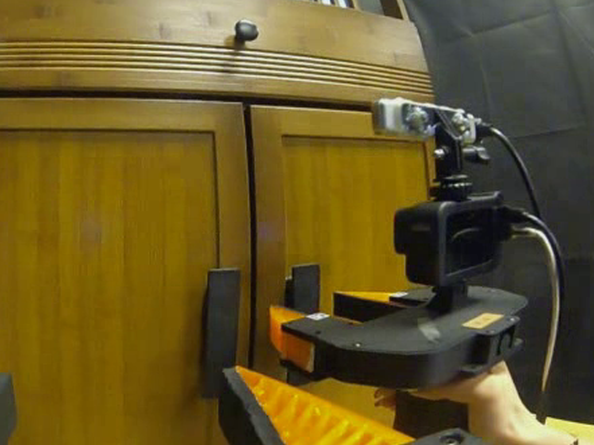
point 252,110 to point 12,145 dist (inches) ... 9.7
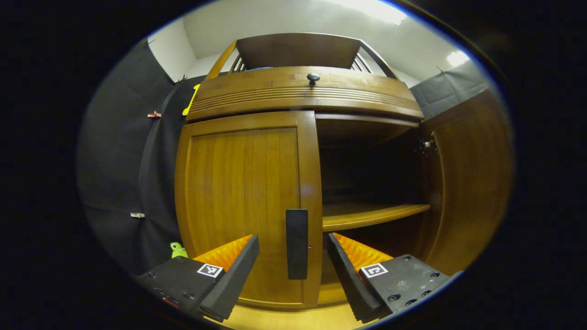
point 364,114 to the shoe cabinet at 302,89 dist (inches) ... 5.5
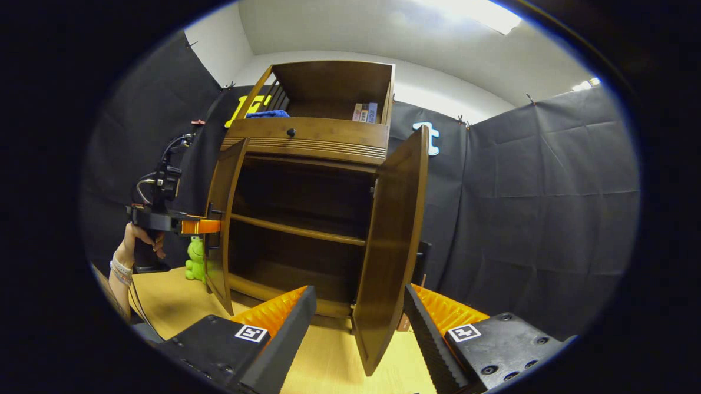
point 207,175 to the double-door shoe cabinet at 311,139 dist (inches) ... 35.6
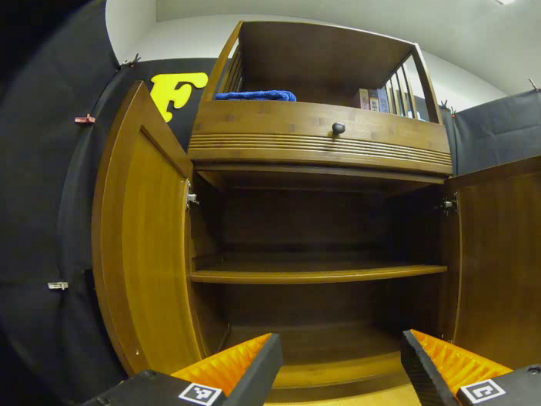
the shelf at 315,273 to point 411,132 dist (inches) ... 15.9
